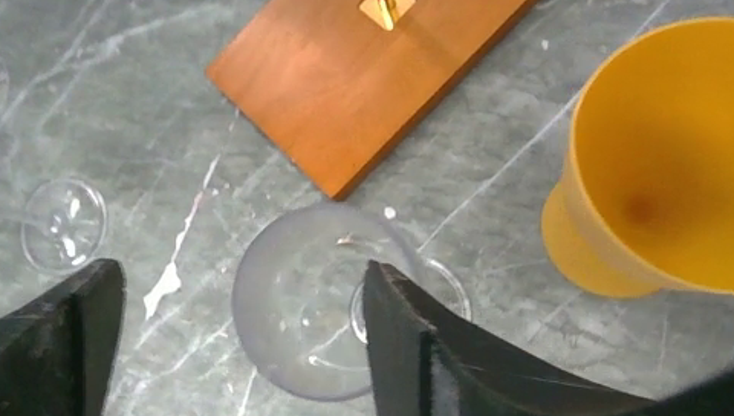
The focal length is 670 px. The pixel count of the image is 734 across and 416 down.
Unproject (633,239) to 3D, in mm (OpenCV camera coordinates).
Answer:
(119, 14, 322)

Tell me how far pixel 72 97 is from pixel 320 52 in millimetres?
188

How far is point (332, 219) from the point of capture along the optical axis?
39.3 cm

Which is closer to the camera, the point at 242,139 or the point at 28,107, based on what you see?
the point at 242,139

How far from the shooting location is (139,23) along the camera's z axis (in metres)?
0.45

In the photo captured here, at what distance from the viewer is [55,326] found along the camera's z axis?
0.324 feet

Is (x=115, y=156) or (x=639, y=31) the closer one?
(x=639, y=31)

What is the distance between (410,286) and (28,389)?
69 mm

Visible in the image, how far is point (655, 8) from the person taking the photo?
39.0 centimetres

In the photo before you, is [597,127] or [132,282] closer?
[597,127]

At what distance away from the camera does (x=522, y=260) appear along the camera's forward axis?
378mm

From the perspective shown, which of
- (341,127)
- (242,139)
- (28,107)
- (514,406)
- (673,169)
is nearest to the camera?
(514,406)

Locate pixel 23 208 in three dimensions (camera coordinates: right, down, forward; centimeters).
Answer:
(-24.2, 0.1, 43.8)

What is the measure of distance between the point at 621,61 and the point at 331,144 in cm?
19.1

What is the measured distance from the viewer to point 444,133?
0.40 meters

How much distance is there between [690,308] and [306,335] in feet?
0.66

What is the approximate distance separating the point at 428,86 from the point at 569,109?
7.9 centimetres

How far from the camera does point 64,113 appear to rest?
0.45 metres

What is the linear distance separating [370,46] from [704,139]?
0.610 feet

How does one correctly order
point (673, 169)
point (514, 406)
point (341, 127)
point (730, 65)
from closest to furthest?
point (514, 406)
point (730, 65)
point (673, 169)
point (341, 127)

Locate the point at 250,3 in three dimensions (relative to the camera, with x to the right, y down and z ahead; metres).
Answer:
(-0.079, -0.137, 0.434)

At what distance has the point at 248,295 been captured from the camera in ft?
1.29

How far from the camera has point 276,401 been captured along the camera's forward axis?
387 mm
